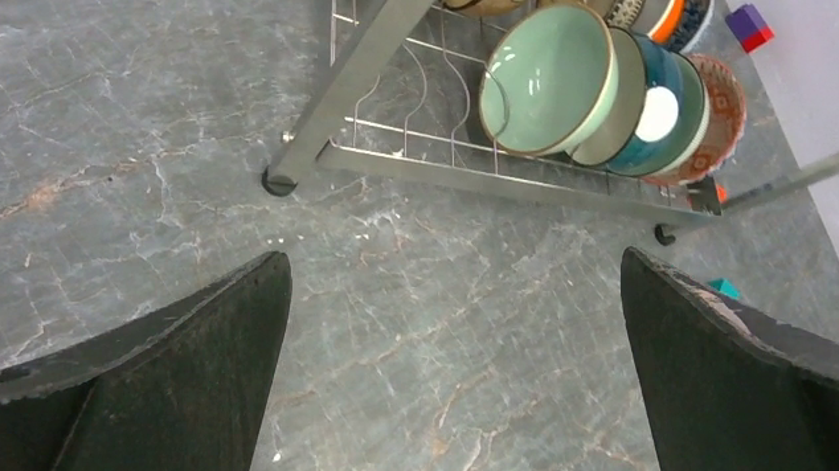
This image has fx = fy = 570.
Whether the red-patterned bowl @ (x=721, y=85) is to the gripper's right. (Y/N) Y
Is the teal bowl @ (x=551, y=78) leftwards compared to the claw? (Y/N) N
fingertips to the red-patterned bowl @ (x=721, y=85), forward component along the gripper's pointing direction only? Roughly 27.3 cm
What forward distance along the approach axis separates the fingertips from the teal bowl @ (x=551, y=78)? Roughly 26.5 cm
